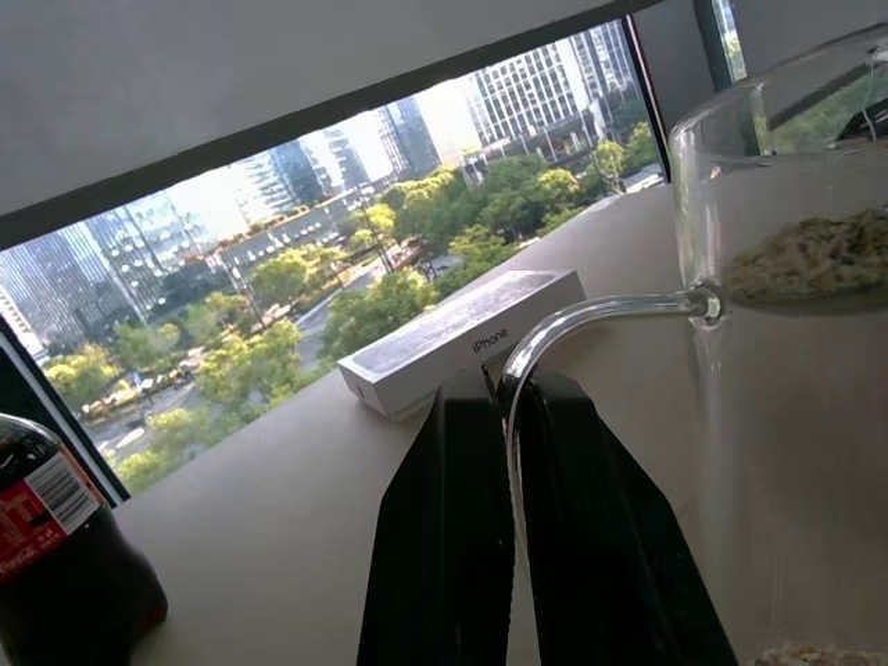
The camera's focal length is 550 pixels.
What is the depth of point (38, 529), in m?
0.21
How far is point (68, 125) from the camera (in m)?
0.44
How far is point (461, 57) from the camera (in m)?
0.62
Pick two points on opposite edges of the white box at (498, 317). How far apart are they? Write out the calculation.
Actual span ≈ 18.8 cm
Edge pixels: (358, 396), (576, 274)
Apparent span = √((576 - 358)² + (396 - 274)²) = 250 px
